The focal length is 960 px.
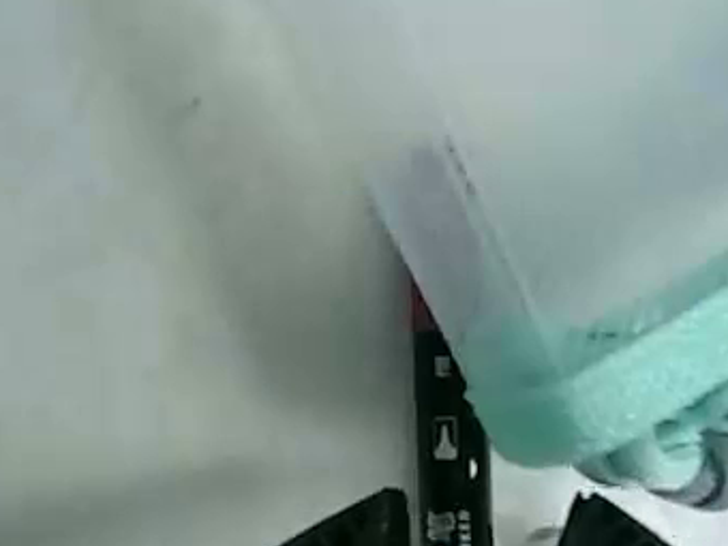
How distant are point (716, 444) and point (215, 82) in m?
0.080

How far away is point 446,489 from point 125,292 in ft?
0.162

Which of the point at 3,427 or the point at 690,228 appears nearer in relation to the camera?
the point at 3,427

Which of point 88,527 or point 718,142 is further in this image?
point 718,142

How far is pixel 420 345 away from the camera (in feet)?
0.440

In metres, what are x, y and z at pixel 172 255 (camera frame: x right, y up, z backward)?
(-0.024, 0.002, -0.128)

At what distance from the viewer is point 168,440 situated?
126 mm

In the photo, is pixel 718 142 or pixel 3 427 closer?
pixel 3 427

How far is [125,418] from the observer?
12.5 cm

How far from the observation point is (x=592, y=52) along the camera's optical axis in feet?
0.475

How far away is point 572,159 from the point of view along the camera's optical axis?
14.3 centimetres

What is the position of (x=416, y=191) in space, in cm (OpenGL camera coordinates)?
(0.7, 1.1, -13.7)

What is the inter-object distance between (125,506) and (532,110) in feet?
0.258

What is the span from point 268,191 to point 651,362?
0.056 meters

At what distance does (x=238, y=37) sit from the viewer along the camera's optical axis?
0.132 metres

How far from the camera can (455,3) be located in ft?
0.459

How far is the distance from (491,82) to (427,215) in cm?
2.2

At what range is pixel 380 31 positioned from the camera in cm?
13.7

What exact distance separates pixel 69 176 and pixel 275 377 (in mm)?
36

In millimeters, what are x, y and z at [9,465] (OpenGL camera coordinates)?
(-43, -24, -121)

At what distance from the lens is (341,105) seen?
0.135 meters
